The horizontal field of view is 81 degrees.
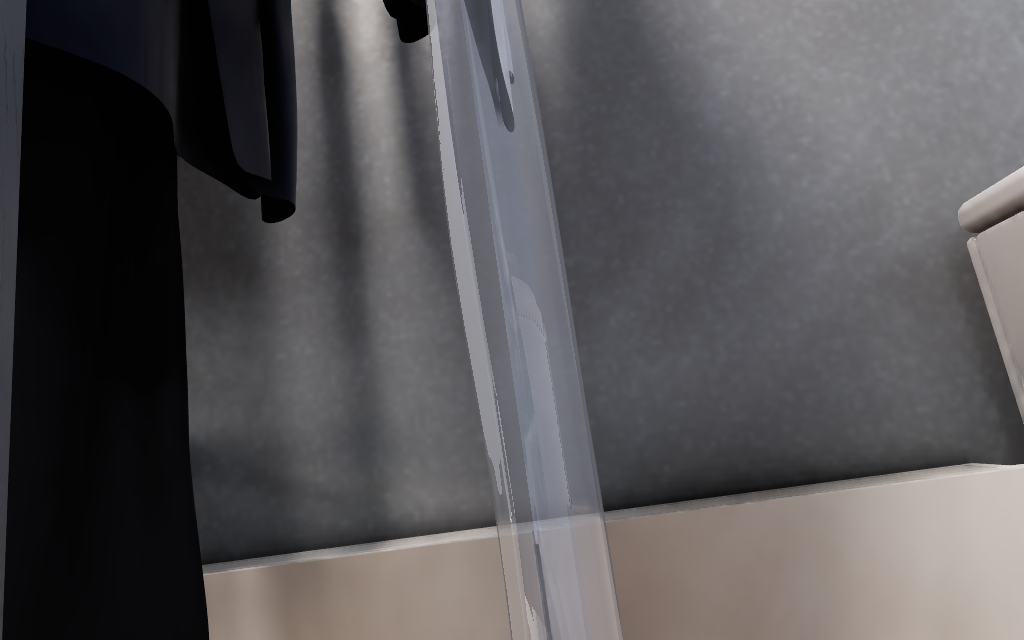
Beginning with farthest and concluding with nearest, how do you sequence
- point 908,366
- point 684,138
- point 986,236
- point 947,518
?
1. point 684,138
2. point 908,366
3. point 986,236
4. point 947,518

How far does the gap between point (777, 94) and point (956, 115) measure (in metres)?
0.226

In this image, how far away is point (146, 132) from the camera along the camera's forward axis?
556mm

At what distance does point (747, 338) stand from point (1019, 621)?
0.369 meters

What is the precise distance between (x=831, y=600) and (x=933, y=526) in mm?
108

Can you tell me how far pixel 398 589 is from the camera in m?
0.554

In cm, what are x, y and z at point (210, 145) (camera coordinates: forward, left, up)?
(53.1, 26.8, 15.5)

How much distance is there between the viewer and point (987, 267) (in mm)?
670

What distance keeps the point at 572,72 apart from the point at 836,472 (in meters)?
0.635

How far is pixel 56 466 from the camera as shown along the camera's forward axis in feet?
1.299

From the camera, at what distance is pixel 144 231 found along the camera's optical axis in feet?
1.744

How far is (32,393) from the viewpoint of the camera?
1.266 ft

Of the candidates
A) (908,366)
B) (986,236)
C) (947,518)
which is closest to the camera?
(947,518)

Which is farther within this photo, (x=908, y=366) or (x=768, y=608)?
(x=908, y=366)

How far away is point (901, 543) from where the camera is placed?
512mm

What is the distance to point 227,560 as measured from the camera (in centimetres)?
78.1

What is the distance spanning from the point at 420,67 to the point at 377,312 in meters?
0.376

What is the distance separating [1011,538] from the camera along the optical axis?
0.503m

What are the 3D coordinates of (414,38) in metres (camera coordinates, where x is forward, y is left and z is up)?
(0.638, 0.104, 0.301)

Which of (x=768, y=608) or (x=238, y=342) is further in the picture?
(x=238, y=342)

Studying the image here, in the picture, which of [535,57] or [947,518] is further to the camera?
[535,57]

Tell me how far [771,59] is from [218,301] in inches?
33.46

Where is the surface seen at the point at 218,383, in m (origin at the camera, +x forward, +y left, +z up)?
(0.831, 0.409, -0.088)
